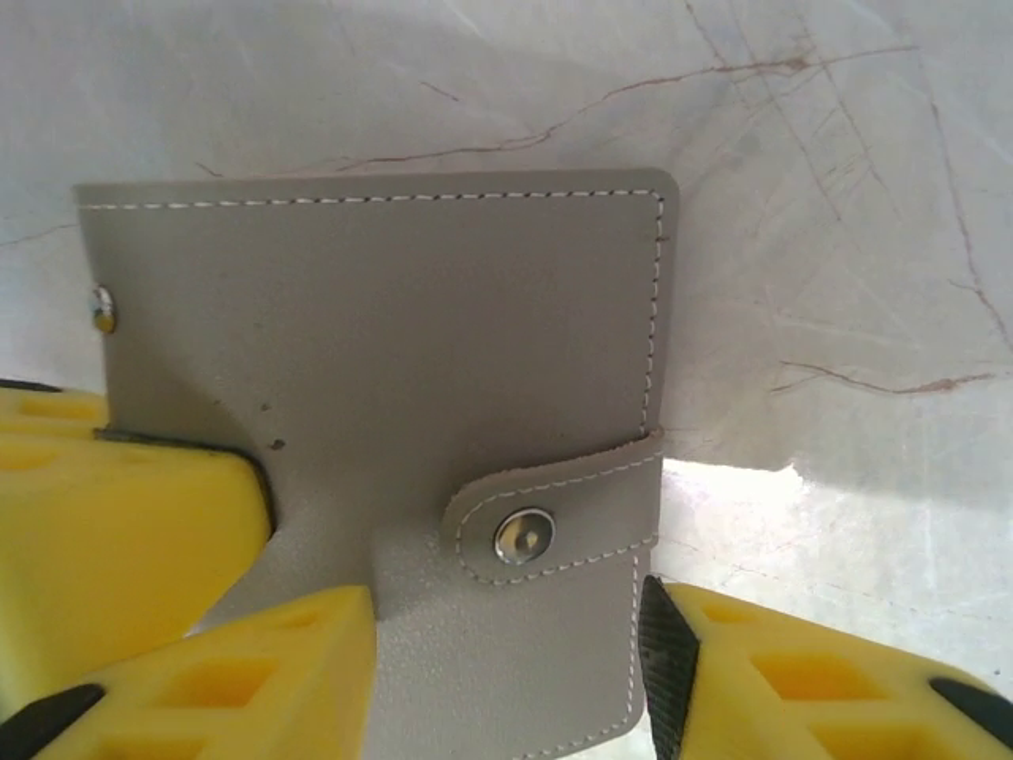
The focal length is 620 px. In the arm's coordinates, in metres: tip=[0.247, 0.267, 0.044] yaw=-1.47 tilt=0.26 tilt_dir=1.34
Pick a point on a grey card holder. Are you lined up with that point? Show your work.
Grey card holder: pixel (396, 333)
Spot straight below the gripper: (516, 595)
Gap right in the image ≈ -0.016 m
Gap up in the image ≈ 0.042 m
Image right, in the arm's axes = (cos(yaw), sin(yaw)) = (cos(-1.47), sin(-1.47)) = (0.101, -0.995)
Image up, in the arm's axes = (-sin(yaw), cos(yaw)) = (0.995, 0.101)
Move = gap right * image right + gap up * image up = -0.016 * (0.101, -0.995) + 0.042 * (0.995, 0.101) = (0.040, 0.020) m
New position = tip + move = (0.247, 0.267) + (0.040, 0.020) = (0.287, 0.287) m
Length of the move = sqrt(0.040^2 + 0.020^2) = 0.045 m
Lined up (within 0.02 m)? 0.045 >= 0.02, so no
